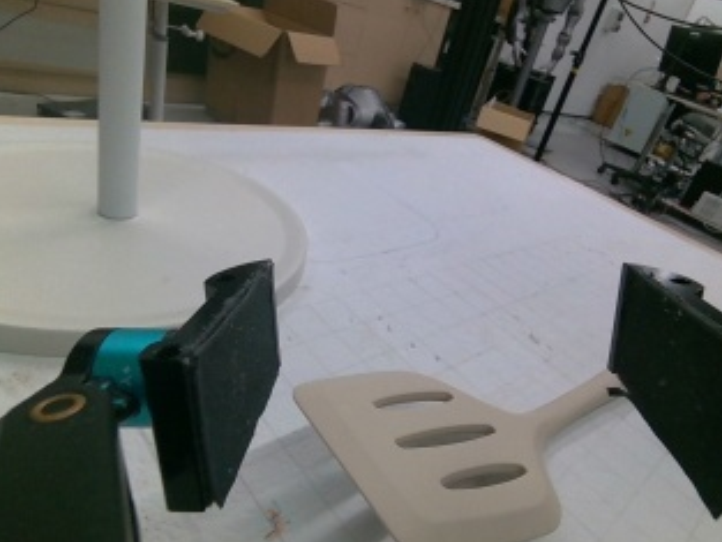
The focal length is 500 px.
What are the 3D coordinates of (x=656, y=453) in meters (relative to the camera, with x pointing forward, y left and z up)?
(0.230, -0.142, -0.088)

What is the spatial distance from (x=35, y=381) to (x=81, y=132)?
0.271m

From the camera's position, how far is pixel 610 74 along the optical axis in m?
4.287

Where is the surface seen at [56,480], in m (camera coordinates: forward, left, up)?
(0.050, 0.029, -0.020)

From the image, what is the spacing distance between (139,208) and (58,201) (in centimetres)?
3.9

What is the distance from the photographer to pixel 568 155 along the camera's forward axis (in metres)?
3.666

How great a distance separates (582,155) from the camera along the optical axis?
3.786 meters

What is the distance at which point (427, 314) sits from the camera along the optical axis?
28.8 centimetres

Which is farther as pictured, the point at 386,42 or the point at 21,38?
the point at 386,42

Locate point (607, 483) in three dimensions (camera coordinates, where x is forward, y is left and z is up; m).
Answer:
(0.207, -0.106, -0.091)

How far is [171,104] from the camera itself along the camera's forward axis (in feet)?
8.152

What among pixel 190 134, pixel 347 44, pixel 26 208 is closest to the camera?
pixel 26 208

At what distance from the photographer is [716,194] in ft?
9.501

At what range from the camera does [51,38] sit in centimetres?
171.4

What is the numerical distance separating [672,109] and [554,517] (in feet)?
13.592

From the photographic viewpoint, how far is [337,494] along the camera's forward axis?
0.177 metres

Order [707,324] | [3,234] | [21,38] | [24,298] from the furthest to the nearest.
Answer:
[21,38] → [3,234] → [24,298] → [707,324]

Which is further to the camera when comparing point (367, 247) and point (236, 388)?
point (367, 247)

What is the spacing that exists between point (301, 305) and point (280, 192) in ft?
0.468

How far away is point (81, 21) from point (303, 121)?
3.211 feet

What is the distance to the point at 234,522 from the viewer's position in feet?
0.525

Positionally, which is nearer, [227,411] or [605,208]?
[227,411]

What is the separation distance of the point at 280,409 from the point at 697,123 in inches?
163.81
